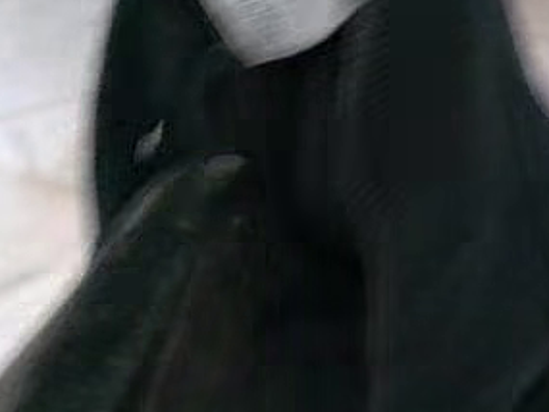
Query: Camera distance of the spot at pixel [137, 343]?
Result: 2.6 inches.
Query: At what distance from the camera does the spot at pixel [241, 206] appear?
Result: 3.4 inches.
Query: is the spot at pixel [143, 280] further away than 6 inches from cam
Result: Nope.
